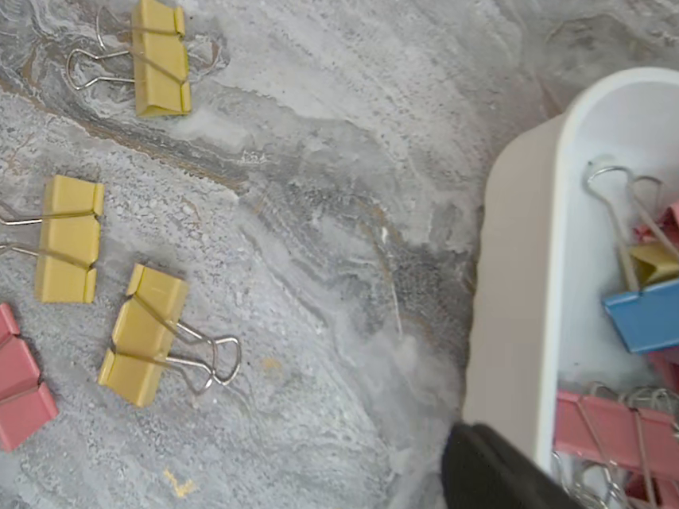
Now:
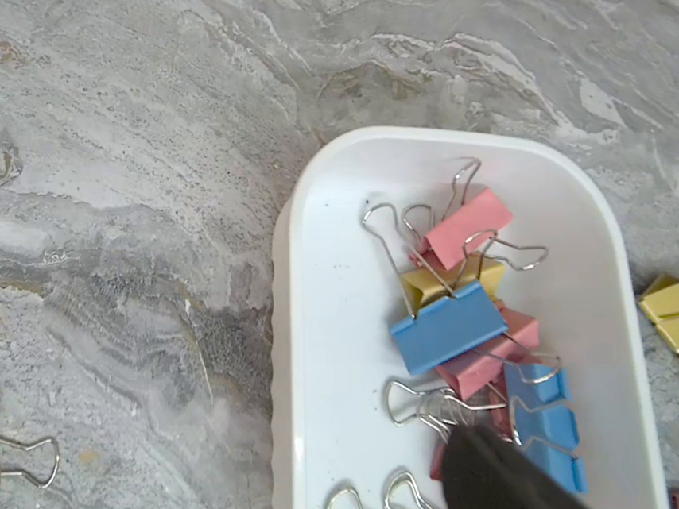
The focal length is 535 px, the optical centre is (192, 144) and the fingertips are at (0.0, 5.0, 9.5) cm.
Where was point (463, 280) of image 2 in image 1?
out of view
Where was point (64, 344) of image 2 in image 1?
[255, 246]
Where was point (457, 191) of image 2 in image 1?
out of view
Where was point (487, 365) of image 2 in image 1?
out of view
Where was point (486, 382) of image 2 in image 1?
out of view
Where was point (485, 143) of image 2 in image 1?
out of view
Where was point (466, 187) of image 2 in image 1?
out of view
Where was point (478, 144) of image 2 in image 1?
out of view
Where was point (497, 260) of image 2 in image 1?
out of view
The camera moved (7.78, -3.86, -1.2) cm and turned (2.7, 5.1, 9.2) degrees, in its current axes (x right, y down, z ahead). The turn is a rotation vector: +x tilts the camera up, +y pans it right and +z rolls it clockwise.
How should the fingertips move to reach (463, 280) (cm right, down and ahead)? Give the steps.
In image 1: out of view, so can't triangulate
Depth by eye: about 27.4 cm
Right of the camera: about 13.9 cm
Down from the camera: about 6.5 cm
From the fingertips = (right, down, depth) - fingertips = (13.9, 6.5, 27.4) - (0.0, 5.0, 9.5) = (13.9, 1.5, 17.9) cm
Is that point where the fingertips would close? no
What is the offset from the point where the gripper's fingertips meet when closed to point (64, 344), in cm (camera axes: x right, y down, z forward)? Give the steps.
In image 1: (255, 246)
Lens distortion: small
Without the rotation = (255, 246) rotated by (-2.7, -5.1, -9.2) degrees = (225, 264)
Parallax in x = 225 - 64 = 161 px
Pixels from centre = 225 - 192 = 33 px
Depth = (focal length * move right - pixels from centre * move ahead) / parallax = (535 * 7.78 - 33 * (-1.2)) / 161 = (4162.3 - (-39.6)) / 161 = 4201.9 / 161 = 26.1 cm
Right of the camera: about -6.2 cm
Down from the camera: about 9.1 cm
From the fingertips = (right, down, depth) - fingertips = (-6.2, 9.1, 26.1) - (0.0, 5.0, 9.5) = (-6.2, 4.1, 16.6) cm
Is that point where the fingertips would close? no
